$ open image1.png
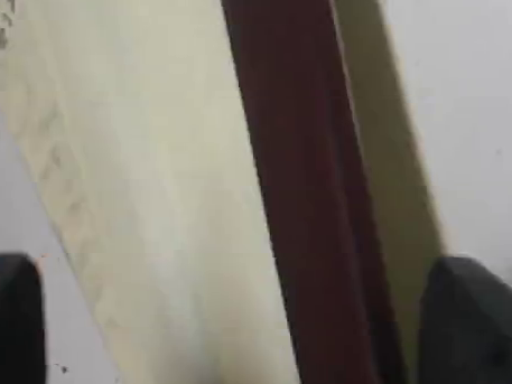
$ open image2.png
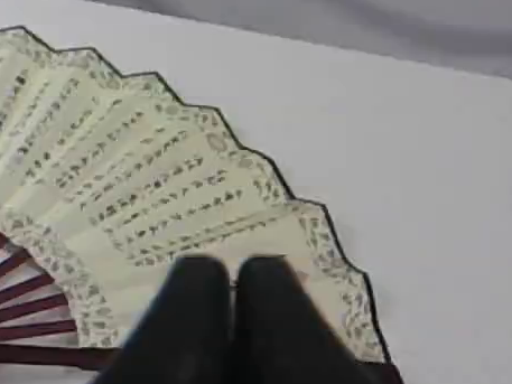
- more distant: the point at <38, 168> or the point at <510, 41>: point at <510, 41>
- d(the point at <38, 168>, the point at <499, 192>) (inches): 13.4
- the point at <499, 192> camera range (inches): 30.5
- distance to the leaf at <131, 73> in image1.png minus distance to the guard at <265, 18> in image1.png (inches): 1.6
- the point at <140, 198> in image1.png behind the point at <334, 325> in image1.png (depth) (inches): 1.8
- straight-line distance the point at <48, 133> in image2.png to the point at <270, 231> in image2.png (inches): 6.6
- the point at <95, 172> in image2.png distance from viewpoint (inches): 26.8
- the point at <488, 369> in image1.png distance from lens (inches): 3.8
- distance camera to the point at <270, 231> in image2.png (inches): 26.9
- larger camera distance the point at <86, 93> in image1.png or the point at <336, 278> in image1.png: point at <86, 93> in image1.png
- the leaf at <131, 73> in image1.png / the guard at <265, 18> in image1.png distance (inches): 1.9
